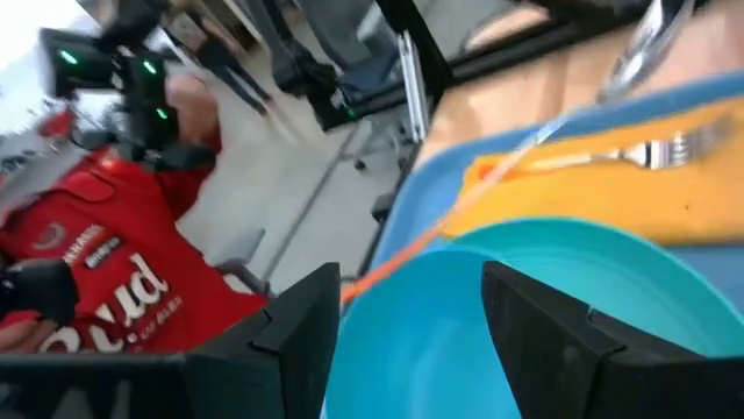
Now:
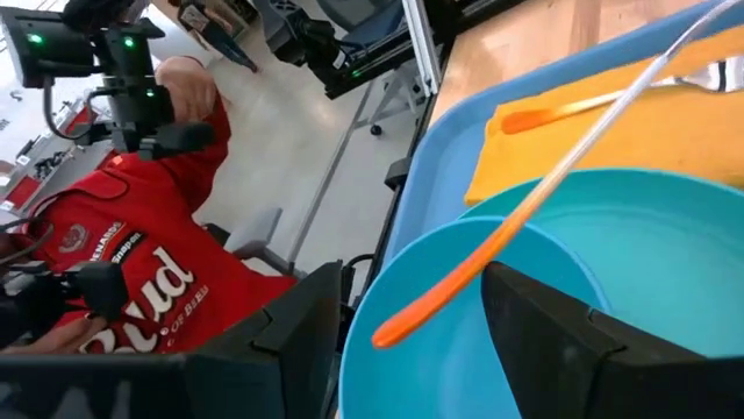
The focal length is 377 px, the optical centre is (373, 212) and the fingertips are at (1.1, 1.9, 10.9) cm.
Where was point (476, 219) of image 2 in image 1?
[456, 248]
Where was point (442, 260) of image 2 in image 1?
[423, 279]
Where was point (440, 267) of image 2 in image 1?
[420, 285]
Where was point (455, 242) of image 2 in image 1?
[437, 266]
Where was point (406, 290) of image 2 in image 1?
[391, 304]
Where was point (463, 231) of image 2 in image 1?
[444, 257]
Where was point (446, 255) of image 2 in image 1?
[429, 277]
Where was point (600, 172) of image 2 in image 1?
[555, 222]
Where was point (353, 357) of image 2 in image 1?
[340, 359]
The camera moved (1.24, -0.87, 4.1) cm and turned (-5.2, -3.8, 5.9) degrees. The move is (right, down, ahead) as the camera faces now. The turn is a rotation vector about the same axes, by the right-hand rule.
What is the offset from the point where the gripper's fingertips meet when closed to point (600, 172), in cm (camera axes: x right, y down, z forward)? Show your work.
Same point in image 1: (555, 222)
Lens distortion: small, but there's too little parallax to triangulate reliably
Depth ~ 22.9 cm
Right of the camera = (x - centre x) * depth / focal length = (600 - 373) * 22.9 / 377 = 13.8 cm
Down from the camera = (y - centre y) * depth / focal length = (172 - 212) * 22.9 / 377 = -2.4 cm
Offset = (right, down, depth) - fingertips = (13.8, -2.4, 22.9) - (1.1, 1.9, 10.9) = (12.7, -4.3, 12.0) cm
Would closing now pinch that exact spot? no
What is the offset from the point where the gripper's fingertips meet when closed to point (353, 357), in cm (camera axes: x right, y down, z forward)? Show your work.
Same point in image 1: (340, 359)
Lens distortion: small
Corrected for the turn = (340, 359) rotated by (5.2, 3.8, -5.9) degrees = (379, 322)
Shift in y = 322 - 357 = -35 px
Pixels from centre = 322 - 212 = 110 px
Depth = (focal length * move down - pixels from centre * move ahead) / shift = (377 * (-0.87) - 110 * 4.1) / (-35) = (-327.99 - 451) / (-35) = -778.99 / (-35) = 22.3 cm
Right of the camera = (x - centre x) * depth / focal length = (353 - 373) * 22.3 / 377 = -1.2 cm
Down from the camera = (y - centre y) * depth / focal length = (357 - 212) * 22.3 / 377 = 8.6 cm
Offset = (right, down, depth) - fingertips = (-1.2, 8.6, 22.3) - (1.1, 1.9, 10.9) = (-2.3, 6.7, 11.4) cm
Would closing now pinch that exact spot? no
